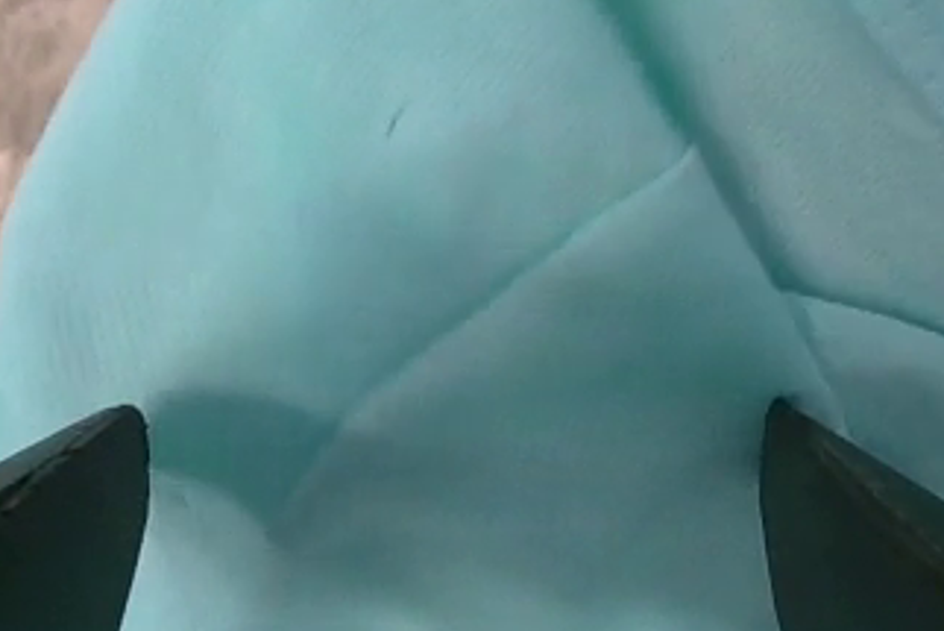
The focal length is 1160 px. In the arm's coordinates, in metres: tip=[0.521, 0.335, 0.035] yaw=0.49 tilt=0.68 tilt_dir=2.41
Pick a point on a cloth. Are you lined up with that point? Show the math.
Cloth: at (561, 92)
Spot straight below the gripper: (465, 414)
Offset right in the picture ≈ 0.013 m
Offset up in the picture ≈ 0.043 m
Picture right, in the arm's axes = (cos(yaw), sin(yaw)) = (cos(0.49), sin(0.49)) = (0.882, 0.471)
Picture up, in the arm's axes = (-sin(yaw), cos(yaw)) = (-0.471, 0.882)
Move = offset right × picture right + offset up × picture up = 0.013 × (0.882, 0.471) + 0.043 × (-0.471, 0.882) = (-0.009, 0.044) m
Target = tip + move = (0.521, 0.335) + (-0.009, 0.044) = (0.512, 0.379) m
Distance to move = √((-0.009)² + 0.044²) = 0.045 m
Lined up (within 0.02 m)? 0.045 ≥ 0.02, so no
